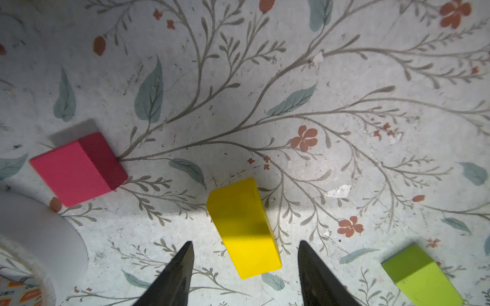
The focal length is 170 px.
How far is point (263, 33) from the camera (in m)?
0.084
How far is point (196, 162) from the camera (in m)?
0.105
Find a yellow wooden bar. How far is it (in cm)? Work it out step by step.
Pixel: (243, 227)
Edges: (221, 238), (268, 222)
Span in pixels = √((268 - 221)² + (238 - 222)²) = 50 px
Real span ≈ 2.8 cm
Depth = focal length × real span / span in pixels = 170 × 2.8 / 50 = 9.5 cm
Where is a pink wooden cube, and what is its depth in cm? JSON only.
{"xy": [76, 172], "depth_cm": 8.9}
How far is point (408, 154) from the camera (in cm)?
10.7
